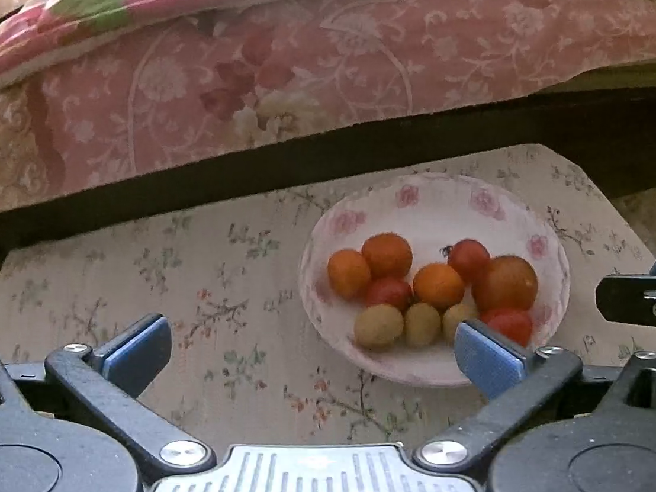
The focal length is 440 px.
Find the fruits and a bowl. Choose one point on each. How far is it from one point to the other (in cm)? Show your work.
Fruits: at (427, 294), depth: about 26.8 cm
Bowl: at (436, 199), depth: about 34.6 cm
Difference in the image plane: about 6.8 cm
Depth difference = 34.6 - 26.8 = 7.8 cm
Straight-line distance = sqrt(difference in the image plane^2 + depth difference^2) = sqrt(6.8^2 + 7.8^2) = 10.3 cm
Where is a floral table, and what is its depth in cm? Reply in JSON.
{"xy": [199, 270], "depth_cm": 34.9}
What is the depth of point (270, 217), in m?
0.38
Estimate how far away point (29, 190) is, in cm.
35.5
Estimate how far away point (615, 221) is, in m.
0.32
